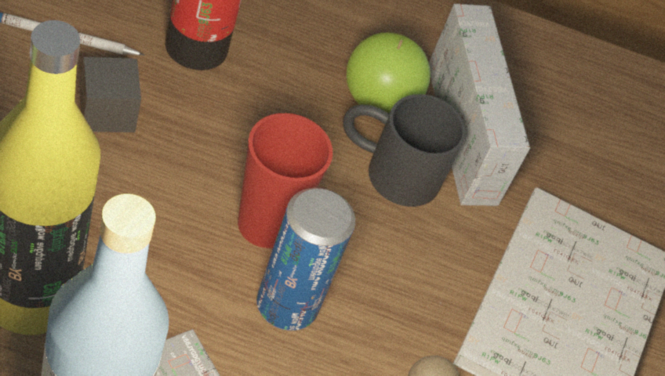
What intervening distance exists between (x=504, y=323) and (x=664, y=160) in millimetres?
291

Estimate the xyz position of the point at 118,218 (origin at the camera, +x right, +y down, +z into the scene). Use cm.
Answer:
(-12.2, 1.7, 77.6)

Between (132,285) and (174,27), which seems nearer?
(132,285)

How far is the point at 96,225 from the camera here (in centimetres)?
113.1

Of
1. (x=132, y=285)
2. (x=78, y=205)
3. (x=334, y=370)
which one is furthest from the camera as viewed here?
(x=334, y=370)

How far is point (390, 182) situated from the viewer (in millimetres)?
1200

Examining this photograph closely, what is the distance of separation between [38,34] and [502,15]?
66.3 centimetres

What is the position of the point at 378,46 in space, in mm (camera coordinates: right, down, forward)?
(42, -128, 1233)

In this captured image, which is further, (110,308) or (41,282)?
(41,282)

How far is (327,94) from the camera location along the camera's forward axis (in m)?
1.277

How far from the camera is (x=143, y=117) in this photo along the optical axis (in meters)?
1.210

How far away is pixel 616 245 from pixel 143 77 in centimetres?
45.5

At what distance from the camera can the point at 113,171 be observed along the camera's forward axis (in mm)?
1168

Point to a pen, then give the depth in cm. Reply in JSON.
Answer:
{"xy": [84, 37], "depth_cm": 123.9}

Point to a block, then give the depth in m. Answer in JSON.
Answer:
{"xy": [110, 94], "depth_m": 1.158}

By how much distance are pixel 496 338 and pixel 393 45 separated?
0.286m

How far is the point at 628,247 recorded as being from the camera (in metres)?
1.227

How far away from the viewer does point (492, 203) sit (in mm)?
1238

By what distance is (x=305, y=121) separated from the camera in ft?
3.626
